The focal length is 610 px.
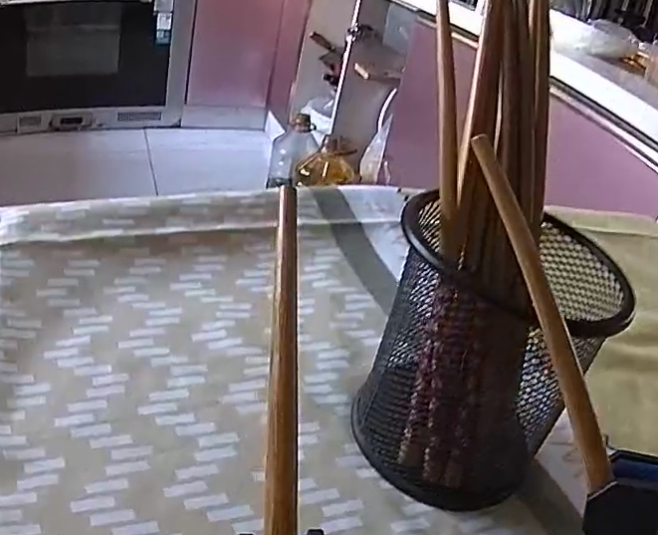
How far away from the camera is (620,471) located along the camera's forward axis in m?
0.126

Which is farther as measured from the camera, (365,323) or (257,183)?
(257,183)

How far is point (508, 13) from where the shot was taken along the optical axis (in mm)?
236

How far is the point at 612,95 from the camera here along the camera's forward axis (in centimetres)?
80.0

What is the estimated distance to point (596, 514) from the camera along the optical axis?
0.395ft

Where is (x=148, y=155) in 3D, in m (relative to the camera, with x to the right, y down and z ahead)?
(-0.634, -0.418, 2.129)

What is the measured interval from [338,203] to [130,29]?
6.717 ft

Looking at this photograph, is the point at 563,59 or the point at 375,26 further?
the point at 375,26

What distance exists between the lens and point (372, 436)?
23.4 cm

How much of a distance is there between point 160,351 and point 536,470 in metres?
0.176

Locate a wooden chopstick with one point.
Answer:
(279, 388)

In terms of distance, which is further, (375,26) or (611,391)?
(375,26)

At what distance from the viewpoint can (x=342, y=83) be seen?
180.0 cm

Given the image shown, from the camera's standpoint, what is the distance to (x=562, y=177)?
0.927 metres

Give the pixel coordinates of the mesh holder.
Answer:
(481, 388)

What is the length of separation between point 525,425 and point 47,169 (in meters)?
2.040

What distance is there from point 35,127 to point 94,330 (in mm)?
2233

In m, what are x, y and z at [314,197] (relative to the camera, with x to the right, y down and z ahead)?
(-0.009, -0.044, 0.389)

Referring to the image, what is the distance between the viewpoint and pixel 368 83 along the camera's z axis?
1715 millimetres
